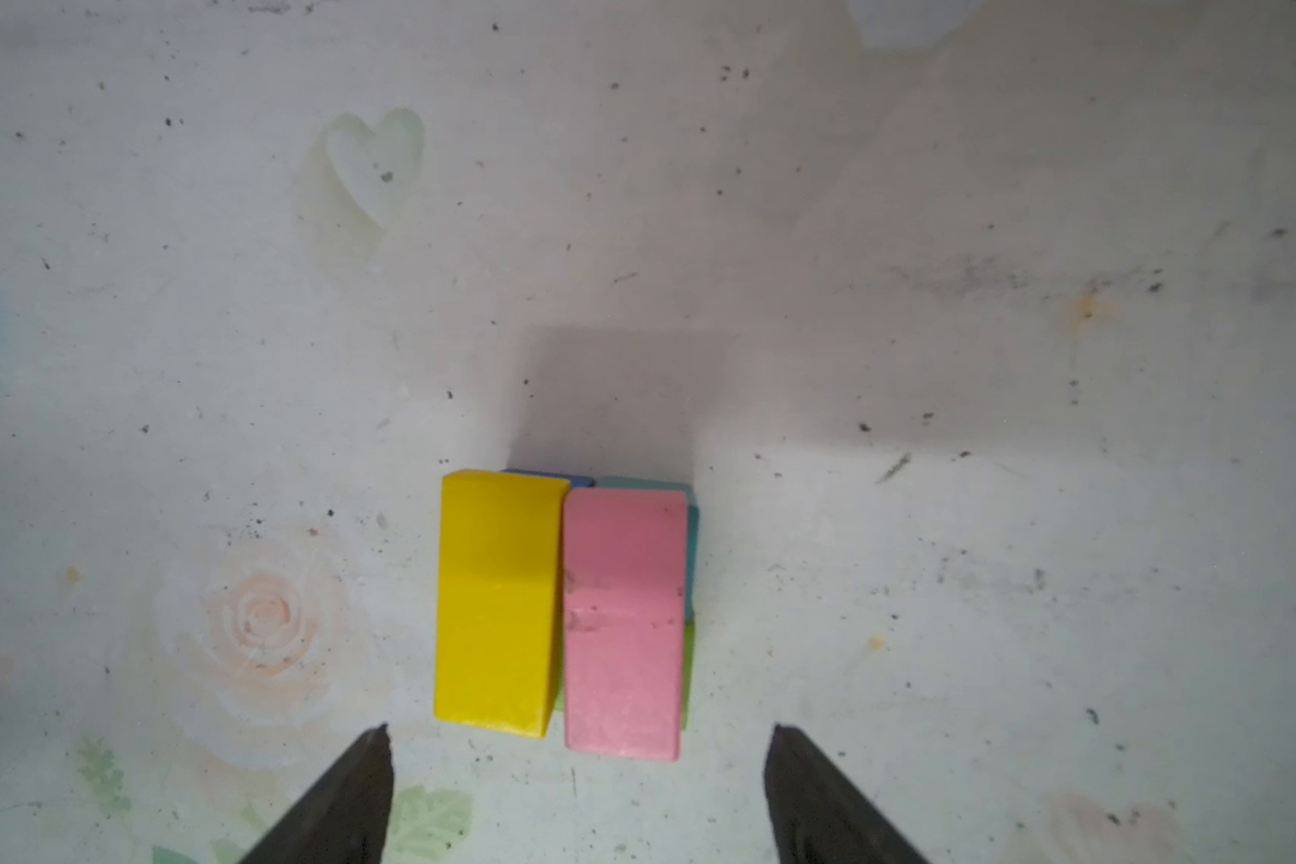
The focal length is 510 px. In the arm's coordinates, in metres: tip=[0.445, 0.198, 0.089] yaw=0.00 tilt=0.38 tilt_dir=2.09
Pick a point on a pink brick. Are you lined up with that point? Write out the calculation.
Pink brick: at (621, 527)
Going straight down, the gripper lands at: (598, 672)
Error right in the picture ≈ 0.005 m
Error up in the picture ≈ 0.034 m
Picture right, in the arm's axes = (cos(yaw), sin(yaw)) = (cos(0.00), sin(0.00)) = (1.000, 0.000)
Picture up, in the arm's axes = (-sin(yaw), cos(yaw)) = (0.000, 1.000)
Move = error right × picture right + error up × picture up = 0.005 × (1.000, 0.000) + 0.034 × (0.000, 1.000) = (0.005, 0.034) m
Goal = tip + move = (0.445, 0.198) + (0.005, 0.034) = (0.450, 0.232) m
Distance to move = √(0.005² + 0.034²) = 0.034 m
Lined up (within 0.02 m)? 0.034 ≥ 0.02, so no
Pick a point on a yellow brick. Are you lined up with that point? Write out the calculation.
Yellow brick: at (500, 615)
Going straight down, the gripper lands at: (598, 672)
Error right in the picture ≈ -0.025 m
Error up in the picture ≈ 0.012 m
Picture right, in the arm's axes = (cos(yaw), sin(yaw)) = (cos(0.00), sin(0.00)) = (1.000, 0.000)
Picture up, in the arm's axes = (-sin(yaw), cos(yaw)) = (0.000, 1.000)
Move = error right × picture right + error up × picture up = -0.025 × (1.000, 0.000) + 0.012 × (0.000, 1.000) = (-0.025, 0.012) m
Goal = tip + move = (0.445, 0.198) + (-0.025, 0.012) = (0.420, 0.210) m
Distance to move = √((-0.025)² + 0.012²) = 0.028 m
Lined up (within 0.02 m)? 0.028 ≥ 0.02, so no
